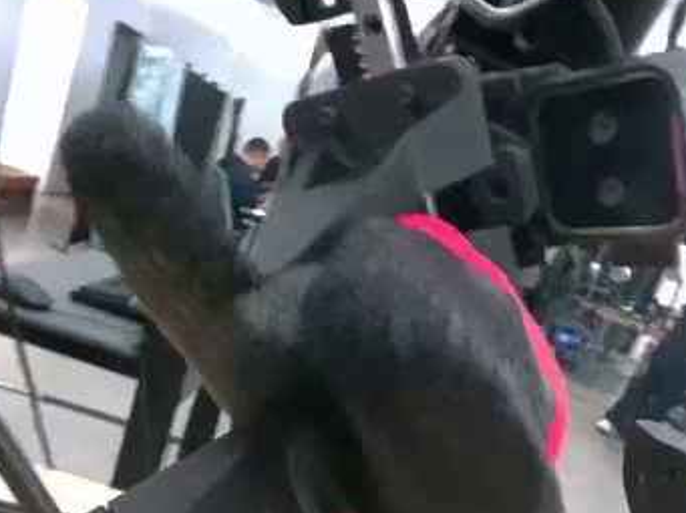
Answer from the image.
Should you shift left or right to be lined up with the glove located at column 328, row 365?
left
